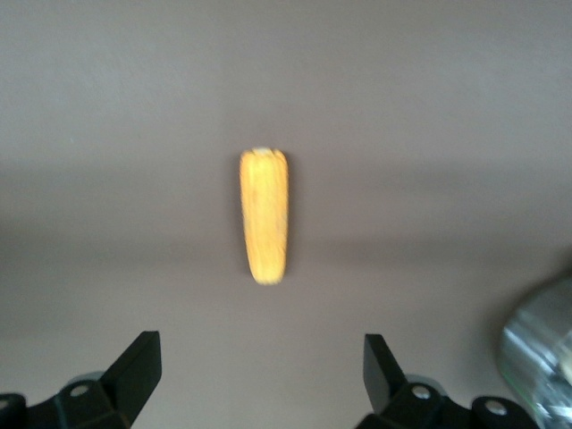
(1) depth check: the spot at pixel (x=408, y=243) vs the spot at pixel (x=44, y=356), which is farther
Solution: The spot at pixel (x=44, y=356)
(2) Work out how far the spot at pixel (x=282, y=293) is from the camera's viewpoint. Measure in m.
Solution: Around 0.450 m
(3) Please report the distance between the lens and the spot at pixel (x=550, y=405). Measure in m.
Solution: Around 0.482 m
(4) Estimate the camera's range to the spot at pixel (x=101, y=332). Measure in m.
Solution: Around 0.475 m
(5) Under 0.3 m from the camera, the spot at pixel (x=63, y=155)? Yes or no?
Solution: No
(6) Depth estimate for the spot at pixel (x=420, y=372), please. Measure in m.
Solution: Around 0.478 m
